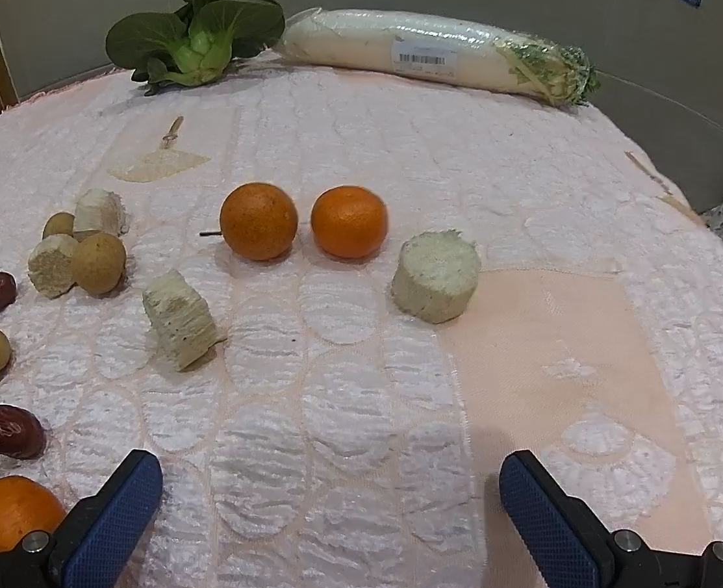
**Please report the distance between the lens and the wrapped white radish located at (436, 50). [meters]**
0.32 metres, roughly.

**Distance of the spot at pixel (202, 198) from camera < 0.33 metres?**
Yep

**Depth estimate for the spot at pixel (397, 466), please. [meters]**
I'd say 0.11 metres.

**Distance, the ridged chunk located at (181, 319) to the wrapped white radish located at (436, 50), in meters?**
I'd say 0.33 metres.

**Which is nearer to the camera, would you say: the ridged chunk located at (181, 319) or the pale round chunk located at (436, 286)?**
The ridged chunk is closer.

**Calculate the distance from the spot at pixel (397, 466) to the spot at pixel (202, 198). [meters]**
Roughly 0.17 metres.

